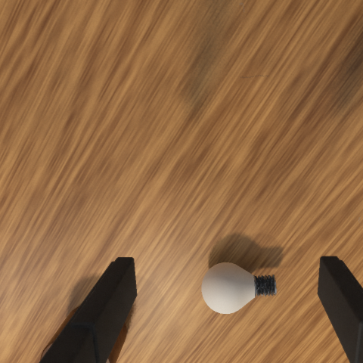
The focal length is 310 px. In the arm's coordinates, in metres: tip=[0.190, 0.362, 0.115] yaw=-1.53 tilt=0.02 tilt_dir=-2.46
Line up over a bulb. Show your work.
Bulb: at (234, 287)
Going straight down, the gripper lands at: (225, 206)
Gap right in the picture ≈ 0.005 m
Gap up in the picture ≈ -0.042 m
Picture right, in the arm's axes = (cos(yaw), sin(yaw)) = (cos(-1.53), sin(-1.53)) = (0.041, -0.999)
Picture up, in the arm's axes = (-sin(yaw), cos(yaw)) = (0.999, 0.041)
Move = gap right × picture right + gap up × picture up = 0.005 × (0.041, -0.999) + (-0.042) × (0.999, 0.041) = (-0.042, -0.007) m
New position = tip + move = (0.190, 0.362) + (-0.042, -0.007) = (0.148, 0.355) m
Length of the move = √((-0.042)² + (-0.007)²) = 0.043 m
Lined up before the move (within 0.02 m)? 0.043 ≥ 0.02, so no
